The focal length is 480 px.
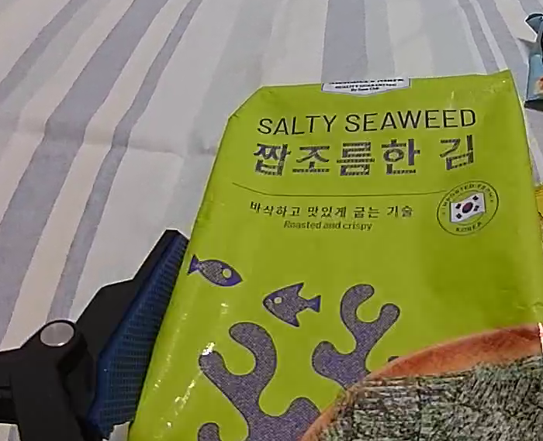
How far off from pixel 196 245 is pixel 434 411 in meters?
0.063

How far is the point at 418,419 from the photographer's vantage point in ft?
0.246

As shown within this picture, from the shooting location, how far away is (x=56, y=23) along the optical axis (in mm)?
334

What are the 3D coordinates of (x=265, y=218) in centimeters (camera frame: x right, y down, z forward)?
(-0.1, 0.0, 11.2)

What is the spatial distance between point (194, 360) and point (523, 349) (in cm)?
6.1

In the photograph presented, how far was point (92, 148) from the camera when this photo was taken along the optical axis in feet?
0.848

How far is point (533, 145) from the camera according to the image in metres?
0.262

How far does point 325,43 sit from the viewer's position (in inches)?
12.71

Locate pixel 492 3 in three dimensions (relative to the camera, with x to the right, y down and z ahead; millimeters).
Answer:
(206, -198, 378)

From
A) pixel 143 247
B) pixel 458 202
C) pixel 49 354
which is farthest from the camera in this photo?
pixel 143 247

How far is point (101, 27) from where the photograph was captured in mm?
331

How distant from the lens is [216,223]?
113 mm

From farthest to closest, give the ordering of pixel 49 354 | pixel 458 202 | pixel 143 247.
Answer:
1. pixel 143 247
2. pixel 458 202
3. pixel 49 354

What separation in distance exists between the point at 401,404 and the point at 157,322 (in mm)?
51

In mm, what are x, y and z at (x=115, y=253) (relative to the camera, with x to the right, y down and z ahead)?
(-75, 18, 223)

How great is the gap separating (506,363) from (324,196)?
57 mm

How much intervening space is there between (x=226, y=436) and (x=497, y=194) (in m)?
0.074

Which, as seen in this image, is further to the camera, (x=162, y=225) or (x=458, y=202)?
(x=162, y=225)

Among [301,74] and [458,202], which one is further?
[301,74]

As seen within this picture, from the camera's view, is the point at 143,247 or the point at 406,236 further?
the point at 143,247

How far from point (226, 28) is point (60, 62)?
0.416ft

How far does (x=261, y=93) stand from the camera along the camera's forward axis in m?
0.140

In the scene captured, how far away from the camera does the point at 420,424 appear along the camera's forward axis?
2.92 inches
